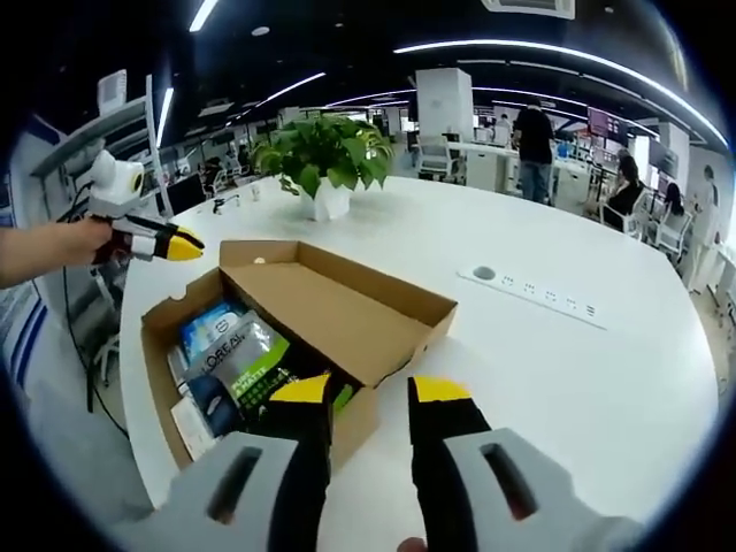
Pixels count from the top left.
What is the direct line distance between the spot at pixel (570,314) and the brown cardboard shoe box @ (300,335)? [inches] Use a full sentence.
The direct distance between the spot at pixel (570,314) and the brown cardboard shoe box @ (300,335) works out to 15.1 in.
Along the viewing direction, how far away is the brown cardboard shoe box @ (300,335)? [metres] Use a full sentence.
The distance from the camera to the brown cardboard shoe box @ (300,335) is 0.194 m.
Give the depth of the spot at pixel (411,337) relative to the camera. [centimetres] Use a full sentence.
In camera coordinates, the spot at pixel (411,337) has a depth of 24.9 cm.
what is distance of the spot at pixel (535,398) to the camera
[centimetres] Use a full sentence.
Seen from the camera, the spot at pixel (535,398) lies at a depth of 19.1 cm.
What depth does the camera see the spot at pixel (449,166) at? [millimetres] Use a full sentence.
The depth of the spot at pixel (449,166) is 2816 mm.
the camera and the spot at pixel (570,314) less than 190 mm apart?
no
